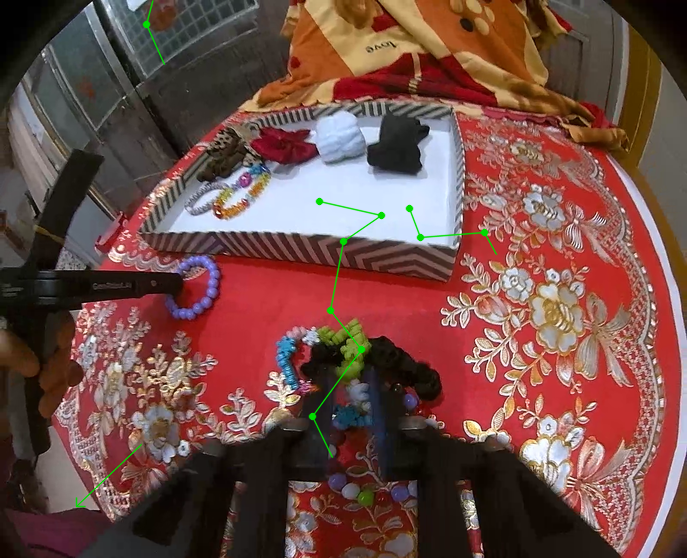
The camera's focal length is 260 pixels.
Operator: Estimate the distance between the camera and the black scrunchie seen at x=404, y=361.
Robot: 13.4 cm
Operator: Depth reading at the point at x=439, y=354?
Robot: 15.0 cm
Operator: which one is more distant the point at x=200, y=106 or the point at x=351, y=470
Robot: the point at x=200, y=106
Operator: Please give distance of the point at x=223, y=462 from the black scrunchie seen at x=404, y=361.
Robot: 9.9 cm
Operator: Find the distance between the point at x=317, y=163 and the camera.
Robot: 26.2 cm
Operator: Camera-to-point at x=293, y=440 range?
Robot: 7.4 cm
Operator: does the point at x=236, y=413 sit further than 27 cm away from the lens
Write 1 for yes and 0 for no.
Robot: 0
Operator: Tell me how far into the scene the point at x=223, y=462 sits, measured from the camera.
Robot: 6.2 cm
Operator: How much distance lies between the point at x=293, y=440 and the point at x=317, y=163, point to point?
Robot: 27.3 cm
